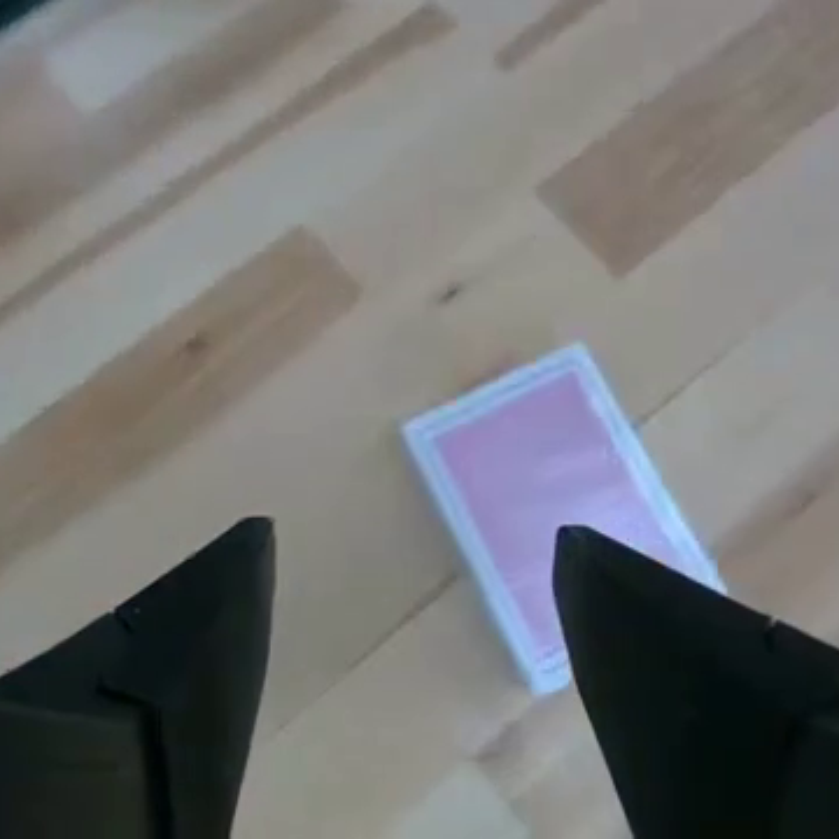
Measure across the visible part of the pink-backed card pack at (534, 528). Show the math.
Physical size ~ 7.1 cm
Edge pixels: (469, 563), (653, 467)
Apparent size = sqrt((653 - 469)**2 + (563 - 467)**2) = 208 px
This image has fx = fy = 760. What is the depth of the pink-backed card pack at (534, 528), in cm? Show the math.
Distance = focal length * physical size / apparent size = 760 * 7.1 / 208 = 25.9 cm
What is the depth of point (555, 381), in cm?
26.7
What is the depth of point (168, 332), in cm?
27.2
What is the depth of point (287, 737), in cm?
23.9
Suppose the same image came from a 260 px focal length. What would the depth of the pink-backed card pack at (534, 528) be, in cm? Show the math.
Distance = focal length * physical size / apparent size = 260 * 7.1 / 208 = 8.9 cm
